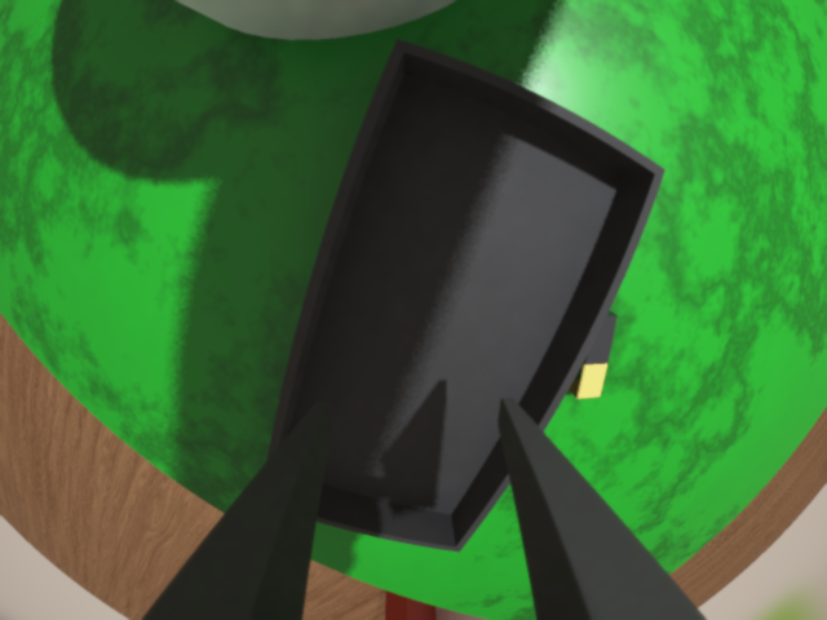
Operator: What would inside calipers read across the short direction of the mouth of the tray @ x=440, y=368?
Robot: 124 mm.
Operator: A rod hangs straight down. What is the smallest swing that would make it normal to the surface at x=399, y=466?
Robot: 0°.
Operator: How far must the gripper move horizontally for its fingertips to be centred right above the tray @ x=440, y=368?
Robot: 13 mm.
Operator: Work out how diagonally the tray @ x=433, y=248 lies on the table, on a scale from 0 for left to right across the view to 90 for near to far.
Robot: 70°.
